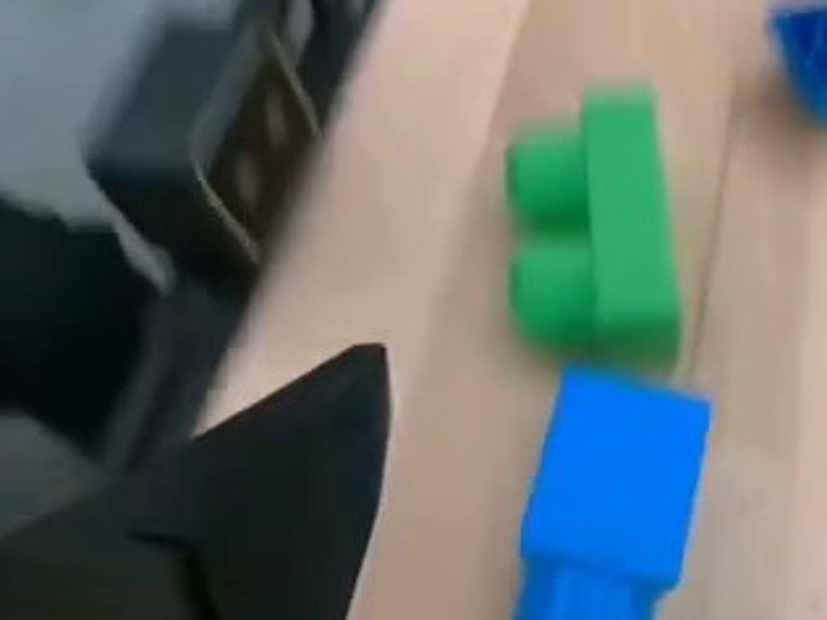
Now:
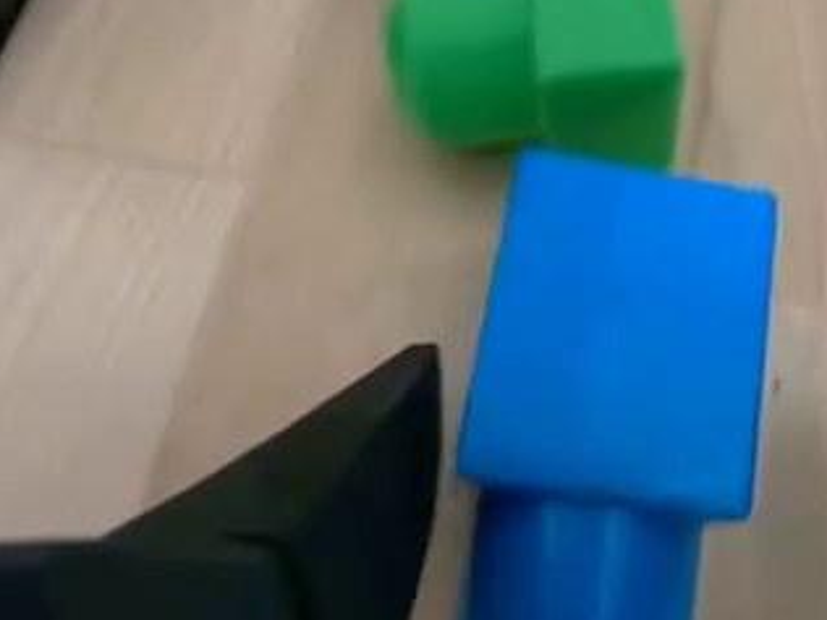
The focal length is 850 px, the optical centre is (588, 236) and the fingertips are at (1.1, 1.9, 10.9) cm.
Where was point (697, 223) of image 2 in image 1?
[661, 419]
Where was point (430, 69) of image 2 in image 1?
[534, 306]
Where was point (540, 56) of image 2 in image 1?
[598, 299]
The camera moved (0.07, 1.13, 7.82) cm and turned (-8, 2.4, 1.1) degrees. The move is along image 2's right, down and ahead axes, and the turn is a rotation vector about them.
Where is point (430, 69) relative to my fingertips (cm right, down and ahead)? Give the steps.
Match in image 1: (534, 306)
Lens distortion: small
With the camera's turn undone = (534, 306) rotated by (8, -2.4, -1.1) degrees = (498, 189)
Parallax in y = 189 - 69 = 120 px
Pixels from centre = 189 - 236 = -47 px
Depth = (focal length * move down - pixels from centre * move ahead) / parallax = (850 * 1.13 - (-47) * 7.82) / 120 = (960.5 - (-367.54)) / 120 = 1328.04 / 120 = 11.1 cm
Right of the camera = (x - centre x) * depth / focal length = (430 - 588) * 11.1 / 850 = -2.1 cm
Down from the camera = (y - centre y) * depth / focal length = (69 - 236) * 11.1 / 850 = -2.2 cm
Offset = (right, down, depth) - fingertips = (-2.1, -2.2, 11.1) - (1.1, 1.9, 10.9) = (-3.2, -4.1, 0.2) cm
Would the fingertips close on that exact spot? no
